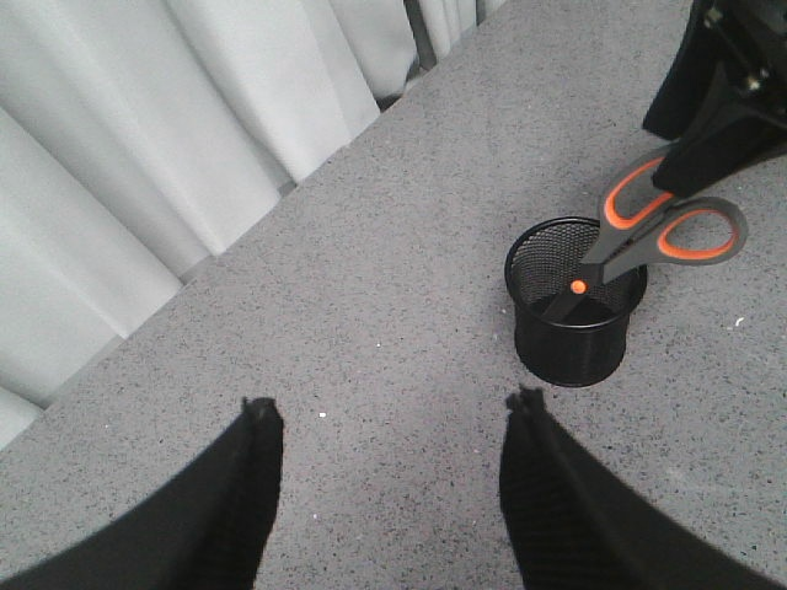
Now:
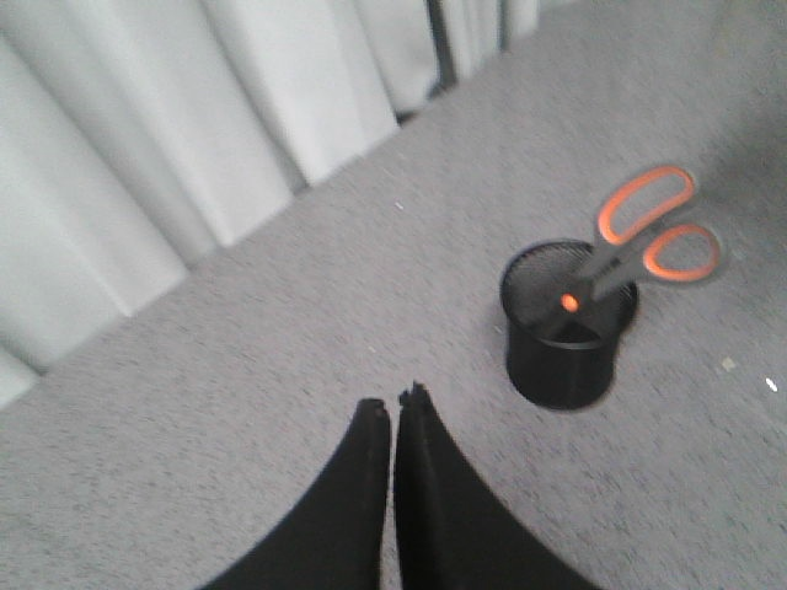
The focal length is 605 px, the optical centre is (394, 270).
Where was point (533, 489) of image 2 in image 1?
hidden
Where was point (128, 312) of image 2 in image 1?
[125, 334]
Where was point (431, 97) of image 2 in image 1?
[411, 79]
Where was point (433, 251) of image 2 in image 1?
[429, 237]
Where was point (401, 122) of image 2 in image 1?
[384, 108]
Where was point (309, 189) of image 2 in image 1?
[296, 188]
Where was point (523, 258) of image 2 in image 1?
[526, 240]
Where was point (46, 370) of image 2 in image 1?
[46, 403]
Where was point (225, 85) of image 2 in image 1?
[197, 90]
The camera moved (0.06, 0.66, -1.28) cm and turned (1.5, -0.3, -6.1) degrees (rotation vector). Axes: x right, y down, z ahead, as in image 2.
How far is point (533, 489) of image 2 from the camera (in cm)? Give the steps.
In image 1: hidden, so can't triangulate
Depth ≈ 42.5 cm
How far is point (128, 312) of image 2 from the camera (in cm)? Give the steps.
In image 1: (125, 334)
Lens distortion: small
Corrected for the turn = (125, 334) rotated by (-1.5, 0.3, 6.1) degrees = (122, 321)
Parallax in y = 321 - 312 = 9 px, too small to triangulate
Depth ≈ 56.4 cm
